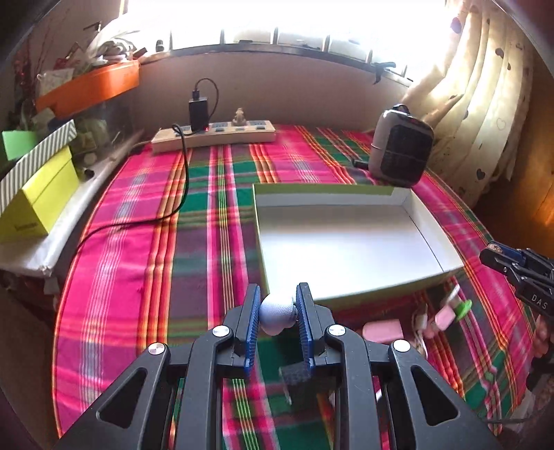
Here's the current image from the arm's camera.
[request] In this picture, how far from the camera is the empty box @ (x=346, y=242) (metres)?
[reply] Maybe 0.238 m.
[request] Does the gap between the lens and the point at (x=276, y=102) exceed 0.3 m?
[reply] yep
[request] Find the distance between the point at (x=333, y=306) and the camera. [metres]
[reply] It's 0.162 m away.
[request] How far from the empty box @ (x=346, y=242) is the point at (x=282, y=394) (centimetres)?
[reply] Around 17.4 cm, point to point.
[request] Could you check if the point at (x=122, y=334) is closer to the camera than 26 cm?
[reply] yep
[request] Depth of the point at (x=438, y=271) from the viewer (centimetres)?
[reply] Close to 22.1 cm.
